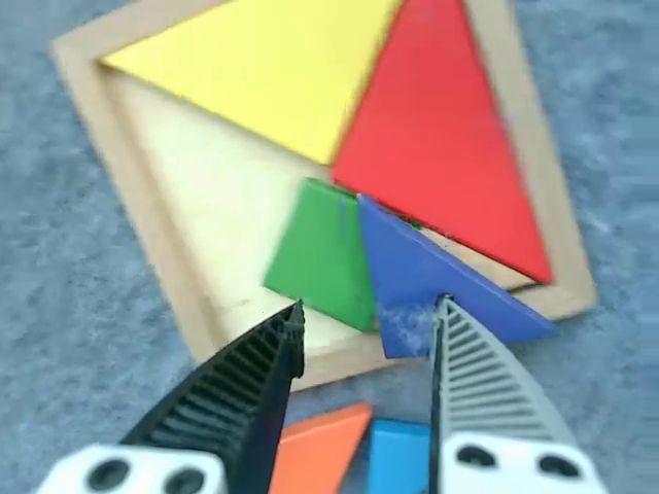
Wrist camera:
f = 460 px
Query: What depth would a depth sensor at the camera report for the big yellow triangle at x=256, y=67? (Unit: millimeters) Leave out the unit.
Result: 122
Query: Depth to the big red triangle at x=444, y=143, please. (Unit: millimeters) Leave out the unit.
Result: 121
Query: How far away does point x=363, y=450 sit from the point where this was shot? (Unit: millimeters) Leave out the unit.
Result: 150
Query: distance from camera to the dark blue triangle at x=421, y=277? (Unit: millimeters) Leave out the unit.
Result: 124
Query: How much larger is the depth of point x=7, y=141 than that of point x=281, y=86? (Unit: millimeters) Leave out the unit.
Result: 21
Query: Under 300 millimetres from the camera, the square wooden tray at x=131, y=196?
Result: Yes.
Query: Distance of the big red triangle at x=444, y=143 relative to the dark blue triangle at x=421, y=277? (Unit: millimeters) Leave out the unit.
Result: 35
